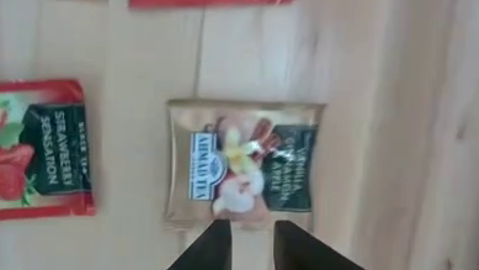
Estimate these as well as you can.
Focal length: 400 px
Q1. I'm curious how wide the tea packet located at <244, 143> is. Use inches.
A1. About 3 in.

Q2. I want to know how far the red sachet located at <4, 131> is from the camera. Use inches.
A2. About 7 in from the camera.

Q3. How far into the scene is the tea packet located at <244, 143>, counting from the camera? Use inches.
A3. I'd say 8 in.

